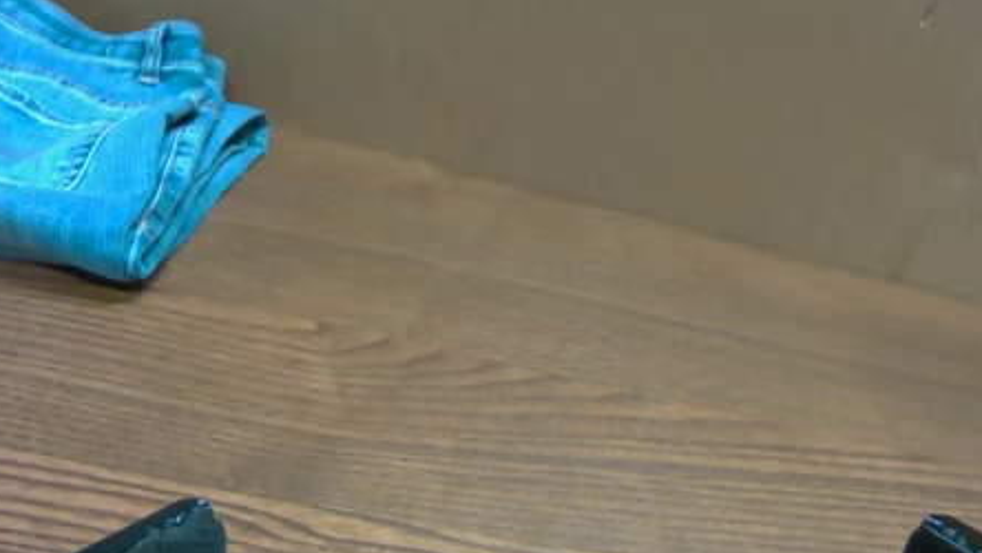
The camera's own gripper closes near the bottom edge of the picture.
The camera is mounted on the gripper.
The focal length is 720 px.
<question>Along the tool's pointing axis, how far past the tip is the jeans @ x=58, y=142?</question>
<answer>Roughly 31.3 cm.</answer>
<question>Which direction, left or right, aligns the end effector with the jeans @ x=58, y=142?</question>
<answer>Left.</answer>
